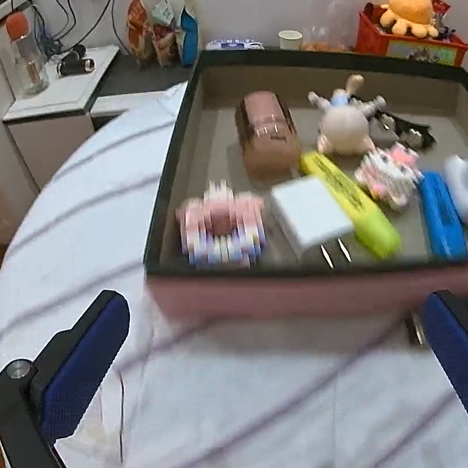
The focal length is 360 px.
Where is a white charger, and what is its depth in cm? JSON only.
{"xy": [310, 215], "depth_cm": 22.8}
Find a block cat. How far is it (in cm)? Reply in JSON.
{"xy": [388, 171], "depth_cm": 25.1}
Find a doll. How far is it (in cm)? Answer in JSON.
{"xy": [348, 126], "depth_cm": 28.0}
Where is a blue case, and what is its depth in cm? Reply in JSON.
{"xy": [440, 211], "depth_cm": 24.4}
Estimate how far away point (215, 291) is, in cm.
17.5
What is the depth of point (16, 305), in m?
0.190
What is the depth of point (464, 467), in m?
0.133
